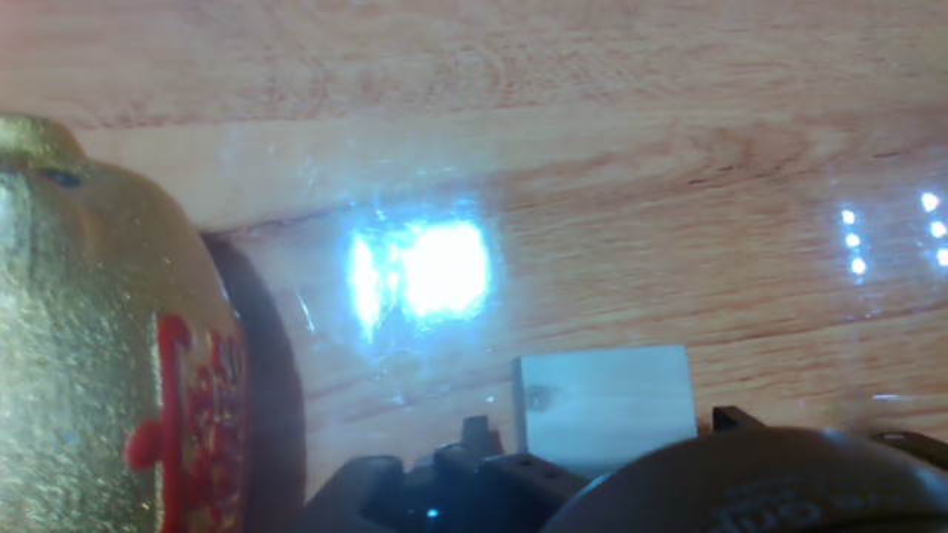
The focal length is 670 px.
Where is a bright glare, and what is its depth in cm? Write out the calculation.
Location: (446, 256)
Edges: (441, 225), (449, 311)
Apparent span = √((449 − 441)² + (311 − 225)²) = 86 px
True span ≈ 3.3 cm
Depth = focal length × true span ÷ apparent span = 670 × 3.3 ÷ 86 = 25.7 cm
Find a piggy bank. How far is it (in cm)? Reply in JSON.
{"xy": [123, 363], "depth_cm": 15.0}
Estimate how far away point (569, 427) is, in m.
0.20
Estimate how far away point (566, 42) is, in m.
0.27
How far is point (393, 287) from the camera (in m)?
0.25
